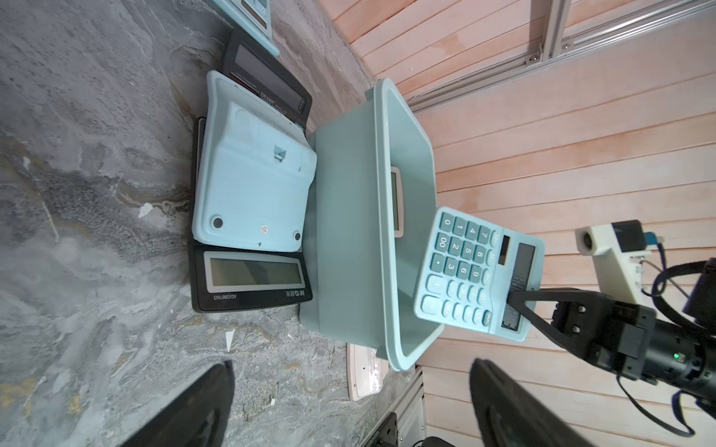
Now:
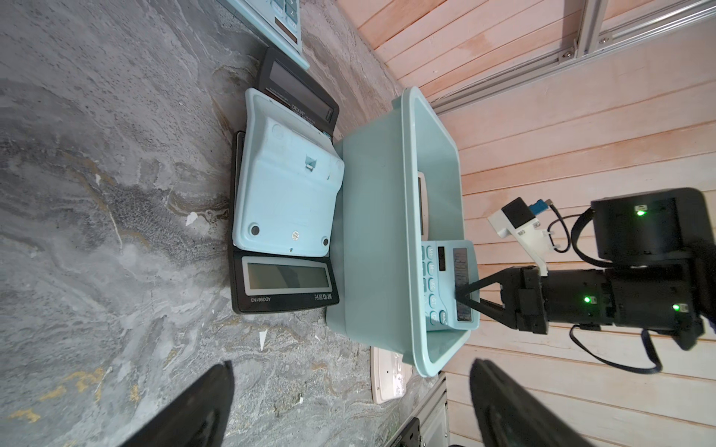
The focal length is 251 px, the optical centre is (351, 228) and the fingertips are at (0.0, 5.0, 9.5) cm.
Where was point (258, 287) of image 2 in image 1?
[222, 284]
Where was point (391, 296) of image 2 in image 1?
[365, 291]
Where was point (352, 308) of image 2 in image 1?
[326, 305]
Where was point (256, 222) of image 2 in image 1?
[219, 214]
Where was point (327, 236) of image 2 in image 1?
[299, 231]
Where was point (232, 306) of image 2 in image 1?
[192, 304]
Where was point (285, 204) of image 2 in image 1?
[251, 196]
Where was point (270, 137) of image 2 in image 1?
[233, 123]
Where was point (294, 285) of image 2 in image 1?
[263, 282]
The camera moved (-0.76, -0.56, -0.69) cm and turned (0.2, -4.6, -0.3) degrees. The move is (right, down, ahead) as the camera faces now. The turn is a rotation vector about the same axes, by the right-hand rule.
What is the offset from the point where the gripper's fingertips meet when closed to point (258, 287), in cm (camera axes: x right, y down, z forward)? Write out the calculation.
In image 1: (222, 284)
Lens distortion: small
With the camera's turn undone = (222, 284) rotated by (-0.2, 4.6, 0.3) degrees = (246, 282)
Disparity in x = 246 - 258 = -12 px
Pixels from centre = 246 - 351 = -105 px
Depth = (focal length * move right - pixels from centre * move ahead) / disparity = (251 * (-0.76) - (-105) * (-0.69)) / (-12) = (-190.76 - 72.45) / (-12) = -263.21 / (-12) = 21.9 cm
Right of the camera ~ -8.1 cm
Down from the camera ~ 4.8 cm
Offset = (right, down, depth) - fingertips = (-8.1, 4.8, 21.9) - (0.0, 5.0, 9.5) = (-8.1, -0.2, 12.4) cm
Would closing now pinch that exact spot? no
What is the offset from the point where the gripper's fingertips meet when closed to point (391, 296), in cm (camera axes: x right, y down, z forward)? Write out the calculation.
In image 1: (365, 291)
Lens distortion: small
With the camera's turn undone = (365, 291) rotated by (-0.2, 4.6, 0.3) degrees = (385, 293)
Disparity in x = 385 - 391 = -6 px, too small to triangulate
Depth ~ 25.6 cm
Right of the camera ~ 4.1 cm
Down from the camera ~ 6.5 cm
Offset = (right, down, depth) - fingertips = (4.1, 6.5, 25.6) - (0.0, 5.0, 9.5) = (4.1, 1.5, 16.1) cm
Would closing now pinch that exact spot? no
